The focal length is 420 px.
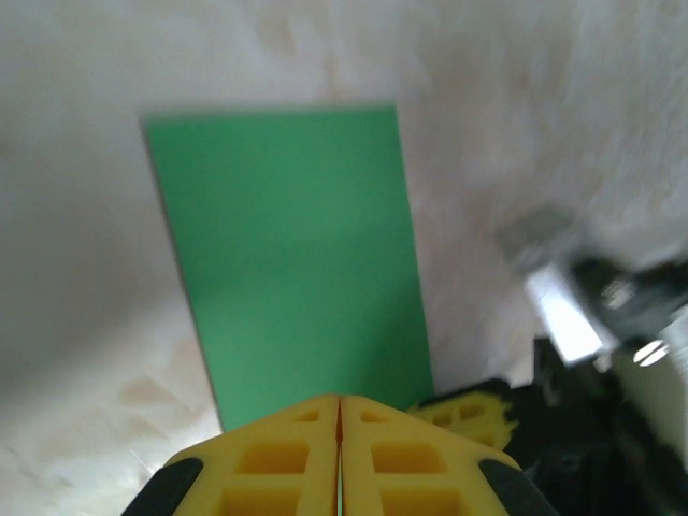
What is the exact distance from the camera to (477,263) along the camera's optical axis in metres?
0.212

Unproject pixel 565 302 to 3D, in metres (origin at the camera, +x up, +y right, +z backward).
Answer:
(-0.011, 0.063, -0.115)

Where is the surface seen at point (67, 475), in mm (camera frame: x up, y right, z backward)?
(-54, -68, -106)

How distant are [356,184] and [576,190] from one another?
0.634ft

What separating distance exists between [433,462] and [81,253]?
3.71 inches

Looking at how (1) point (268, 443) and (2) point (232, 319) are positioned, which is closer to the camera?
(1) point (268, 443)

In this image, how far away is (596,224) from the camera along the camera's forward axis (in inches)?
11.89

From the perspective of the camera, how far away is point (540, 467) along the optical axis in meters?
0.126

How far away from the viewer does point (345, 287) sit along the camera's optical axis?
159 millimetres

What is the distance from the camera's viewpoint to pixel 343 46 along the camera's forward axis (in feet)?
0.497

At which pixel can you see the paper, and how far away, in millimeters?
[291, 259], 143 millimeters

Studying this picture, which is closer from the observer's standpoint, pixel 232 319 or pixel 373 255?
pixel 232 319

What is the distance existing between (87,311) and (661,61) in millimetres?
477

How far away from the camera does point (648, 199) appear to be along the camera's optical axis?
37.2 cm

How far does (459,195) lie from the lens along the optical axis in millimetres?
199

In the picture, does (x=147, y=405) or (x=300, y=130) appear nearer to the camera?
(x=147, y=405)

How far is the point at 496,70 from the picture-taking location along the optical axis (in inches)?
8.33

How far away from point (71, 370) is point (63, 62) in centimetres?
7.5
